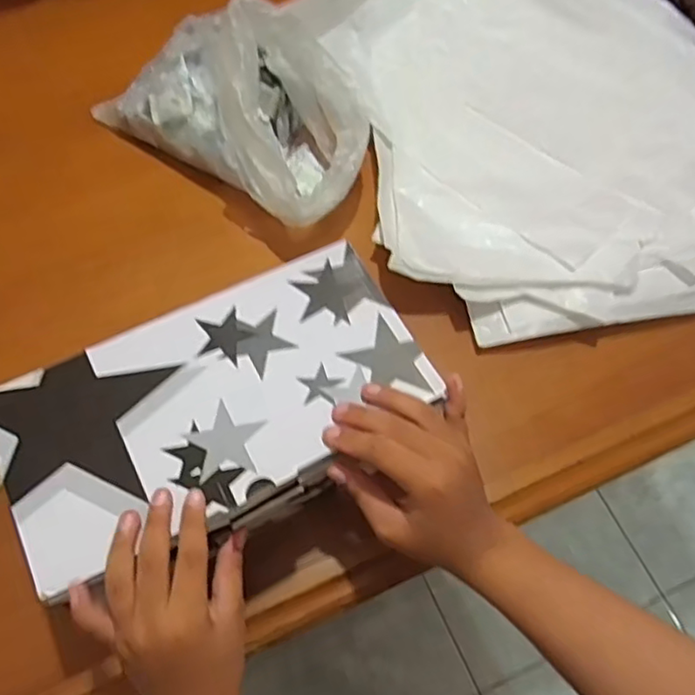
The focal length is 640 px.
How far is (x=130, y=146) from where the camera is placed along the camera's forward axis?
634 mm

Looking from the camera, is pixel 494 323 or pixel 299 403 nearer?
pixel 299 403

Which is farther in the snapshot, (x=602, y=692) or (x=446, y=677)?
(x=446, y=677)

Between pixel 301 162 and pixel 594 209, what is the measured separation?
0.278m

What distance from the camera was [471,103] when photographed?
65.7cm

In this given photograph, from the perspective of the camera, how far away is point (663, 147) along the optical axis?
24.61 inches

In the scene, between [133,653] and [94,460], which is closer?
[133,653]

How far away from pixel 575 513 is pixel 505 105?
877mm

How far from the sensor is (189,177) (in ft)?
2.046

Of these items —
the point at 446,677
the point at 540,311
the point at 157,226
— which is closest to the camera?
the point at 540,311

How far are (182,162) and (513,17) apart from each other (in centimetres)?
38.9

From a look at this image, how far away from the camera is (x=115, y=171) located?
0.625 m

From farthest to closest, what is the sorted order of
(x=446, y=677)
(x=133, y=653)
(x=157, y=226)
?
(x=446, y=677) → (x=157, y=226) → (x=133, y=653)

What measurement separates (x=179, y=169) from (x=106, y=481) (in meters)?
0.348

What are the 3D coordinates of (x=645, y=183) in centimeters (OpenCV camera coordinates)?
(27.7, -15.2, 60.6)

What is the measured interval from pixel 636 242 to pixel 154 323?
1.359ft

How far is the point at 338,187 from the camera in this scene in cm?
56.6

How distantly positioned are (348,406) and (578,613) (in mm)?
185

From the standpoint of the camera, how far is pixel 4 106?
0.653m

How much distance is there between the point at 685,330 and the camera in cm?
57.8

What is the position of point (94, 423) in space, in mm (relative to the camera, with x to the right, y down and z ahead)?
(-166, 50, 411)

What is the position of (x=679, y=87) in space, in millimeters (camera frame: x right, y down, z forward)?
(333, -260, 659)

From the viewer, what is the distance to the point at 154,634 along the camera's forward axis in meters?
0.350
